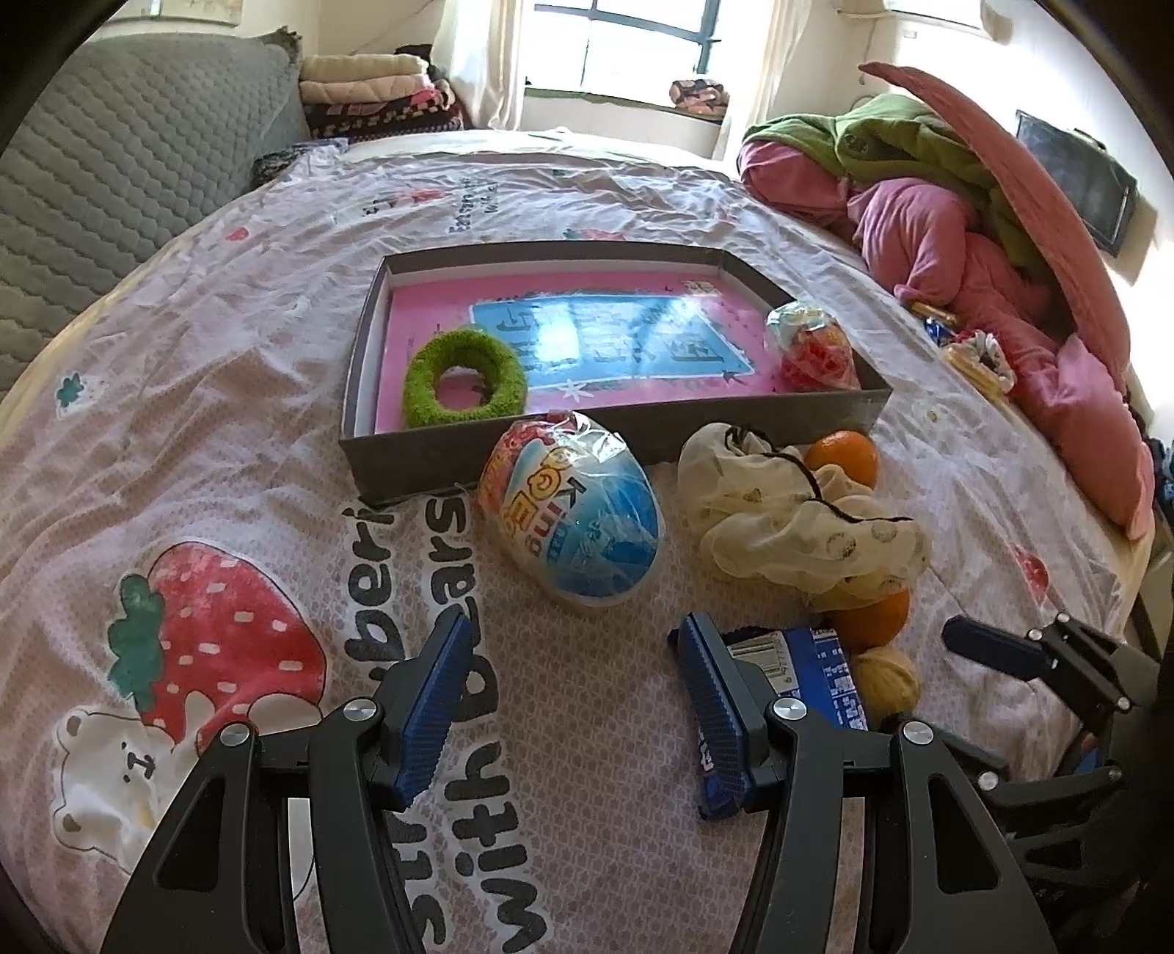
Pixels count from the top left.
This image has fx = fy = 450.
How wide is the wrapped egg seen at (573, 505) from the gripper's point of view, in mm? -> Probably around 63 mm.
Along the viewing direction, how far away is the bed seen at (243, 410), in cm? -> The depth is 20.6 cm.
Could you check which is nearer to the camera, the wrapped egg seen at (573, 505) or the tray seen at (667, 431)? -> That's the wrapped egg.
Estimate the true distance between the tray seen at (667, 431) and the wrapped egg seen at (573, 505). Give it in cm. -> approx 8.9 cm
